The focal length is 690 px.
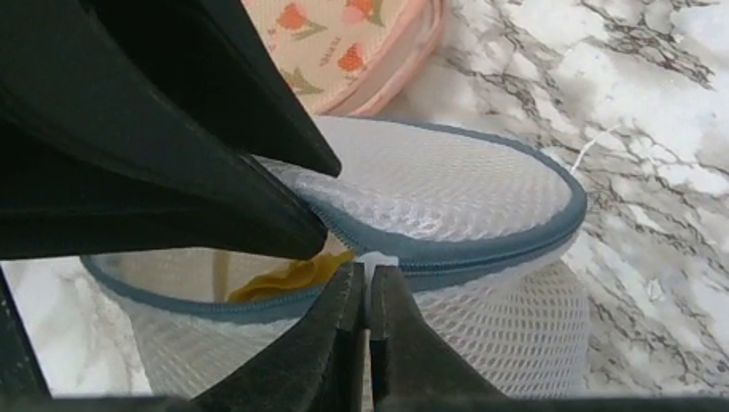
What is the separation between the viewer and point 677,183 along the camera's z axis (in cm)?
32.9

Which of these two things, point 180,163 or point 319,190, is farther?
point 319,190

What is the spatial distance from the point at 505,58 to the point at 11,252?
308mm

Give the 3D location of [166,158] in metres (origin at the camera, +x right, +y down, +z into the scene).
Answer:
(-0.034, -0.008, 0.122)

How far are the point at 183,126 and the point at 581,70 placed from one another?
0.300 metres

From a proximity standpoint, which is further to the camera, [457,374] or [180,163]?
[180,163]

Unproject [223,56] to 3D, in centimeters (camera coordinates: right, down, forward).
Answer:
(-2.8, -3.0, 13.8)

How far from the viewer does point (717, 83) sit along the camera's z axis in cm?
34.7

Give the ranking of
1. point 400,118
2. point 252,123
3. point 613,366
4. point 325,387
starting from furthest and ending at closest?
point 400,118, point 613,366, point 252,123, point 325,387

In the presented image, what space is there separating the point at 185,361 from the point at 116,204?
5.3cm

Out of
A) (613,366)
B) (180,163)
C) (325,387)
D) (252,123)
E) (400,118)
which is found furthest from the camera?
(400,118)

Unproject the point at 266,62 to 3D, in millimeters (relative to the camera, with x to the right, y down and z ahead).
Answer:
(-21, -31, 148)

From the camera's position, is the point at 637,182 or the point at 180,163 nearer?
the point at 180,163

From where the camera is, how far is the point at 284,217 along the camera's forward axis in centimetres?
15.2

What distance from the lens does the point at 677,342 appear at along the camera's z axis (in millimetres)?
297

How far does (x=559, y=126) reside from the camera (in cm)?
36.5

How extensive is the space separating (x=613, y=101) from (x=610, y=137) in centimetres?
2.3

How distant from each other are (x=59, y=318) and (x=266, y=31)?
0.212 metres

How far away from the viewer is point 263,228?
0.504 feet

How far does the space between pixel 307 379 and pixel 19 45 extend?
0.179ft

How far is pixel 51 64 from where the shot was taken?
94 mm

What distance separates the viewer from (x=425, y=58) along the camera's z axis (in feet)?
1.224

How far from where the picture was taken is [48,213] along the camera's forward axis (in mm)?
138
